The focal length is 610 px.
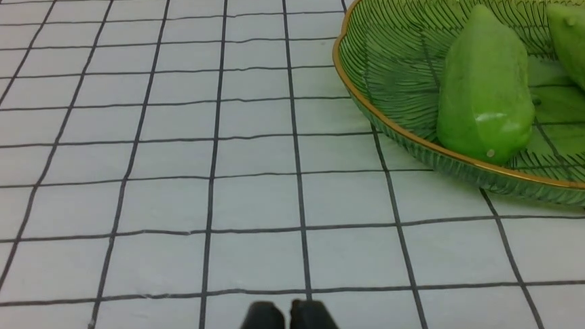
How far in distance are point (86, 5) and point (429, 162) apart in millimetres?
327

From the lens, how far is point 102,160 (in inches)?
13.62

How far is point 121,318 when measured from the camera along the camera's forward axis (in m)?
0.261

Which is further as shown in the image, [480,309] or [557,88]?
[557,88]

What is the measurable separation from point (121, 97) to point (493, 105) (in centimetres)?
22.8

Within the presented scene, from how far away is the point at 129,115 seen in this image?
381 mm

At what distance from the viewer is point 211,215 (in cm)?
31.2

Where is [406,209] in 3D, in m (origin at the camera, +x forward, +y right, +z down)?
(0.317, 0.058, 0.023)

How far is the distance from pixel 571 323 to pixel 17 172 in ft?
0.944

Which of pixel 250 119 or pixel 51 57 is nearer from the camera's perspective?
pixel 250 119

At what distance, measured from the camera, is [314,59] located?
0.436m

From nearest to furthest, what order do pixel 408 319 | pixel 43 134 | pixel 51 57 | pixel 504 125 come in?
1. pixel 408 319
2. pixel 504 125
3. pixel 43 134
4. pixel 51 57

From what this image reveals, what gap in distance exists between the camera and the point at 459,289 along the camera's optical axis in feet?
0.906

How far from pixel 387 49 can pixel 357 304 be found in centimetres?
21.3

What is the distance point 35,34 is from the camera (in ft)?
1.522

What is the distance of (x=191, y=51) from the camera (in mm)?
443

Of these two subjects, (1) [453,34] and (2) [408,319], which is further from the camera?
(1) [453,34]

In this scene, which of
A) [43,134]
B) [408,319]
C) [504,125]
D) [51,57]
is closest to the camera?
[408,319]

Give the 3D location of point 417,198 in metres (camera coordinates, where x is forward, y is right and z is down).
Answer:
(0.323, 0.066, 0.018)

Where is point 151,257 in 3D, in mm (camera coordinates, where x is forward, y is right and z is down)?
(289, -68, 44)

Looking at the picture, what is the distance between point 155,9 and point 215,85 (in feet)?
0.415

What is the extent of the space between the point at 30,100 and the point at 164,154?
0.111 meters

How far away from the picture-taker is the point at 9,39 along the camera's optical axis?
45.6cm
